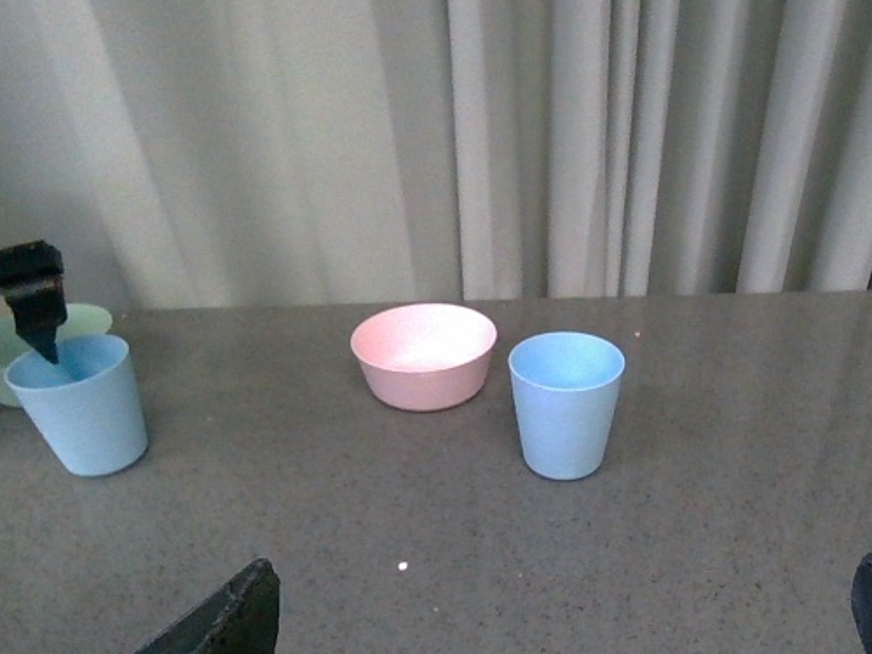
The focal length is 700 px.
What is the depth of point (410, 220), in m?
0.70
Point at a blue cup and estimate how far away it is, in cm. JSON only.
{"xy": [572, 424], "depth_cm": 45.5}
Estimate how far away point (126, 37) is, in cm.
59.5
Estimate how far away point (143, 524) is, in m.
0.46
